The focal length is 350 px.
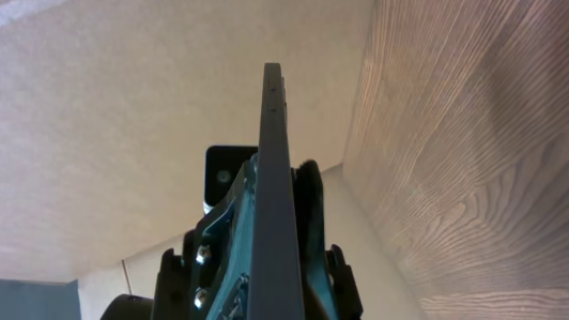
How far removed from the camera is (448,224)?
52.1cm

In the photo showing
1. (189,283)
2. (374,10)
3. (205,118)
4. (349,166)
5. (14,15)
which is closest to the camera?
(189,283)

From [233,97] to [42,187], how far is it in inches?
11.46

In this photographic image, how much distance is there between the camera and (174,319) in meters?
0.16

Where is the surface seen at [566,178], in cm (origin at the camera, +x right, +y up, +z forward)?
(23.8, -1.5, 29.0)

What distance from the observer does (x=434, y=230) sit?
575mm

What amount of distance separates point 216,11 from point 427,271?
61.5cm

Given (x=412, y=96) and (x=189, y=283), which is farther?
(x=412, y=96)

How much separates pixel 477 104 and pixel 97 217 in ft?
2.01

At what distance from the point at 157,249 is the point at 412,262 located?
0.62m

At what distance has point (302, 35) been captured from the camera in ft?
1.46

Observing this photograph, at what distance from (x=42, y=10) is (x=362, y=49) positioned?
40.2 cm

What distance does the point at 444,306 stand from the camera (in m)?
0.69

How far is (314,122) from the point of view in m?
0.67

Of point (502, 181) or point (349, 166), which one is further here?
point (349, 166)

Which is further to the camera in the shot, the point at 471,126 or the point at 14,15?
the point at 471,126

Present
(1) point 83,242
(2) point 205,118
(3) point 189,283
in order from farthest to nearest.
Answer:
(1) point 83,242, (2) point 205,118, (3) point 189,283

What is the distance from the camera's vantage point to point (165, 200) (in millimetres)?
678

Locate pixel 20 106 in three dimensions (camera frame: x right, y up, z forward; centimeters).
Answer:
(-26.6, 5.4, 34.9)

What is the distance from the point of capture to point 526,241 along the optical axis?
372 millimetres

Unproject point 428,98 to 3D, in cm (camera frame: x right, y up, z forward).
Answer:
(17.7, 7.5, 42.9)

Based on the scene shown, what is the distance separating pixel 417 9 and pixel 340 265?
31.2cm

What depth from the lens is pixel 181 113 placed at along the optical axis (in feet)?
1.55
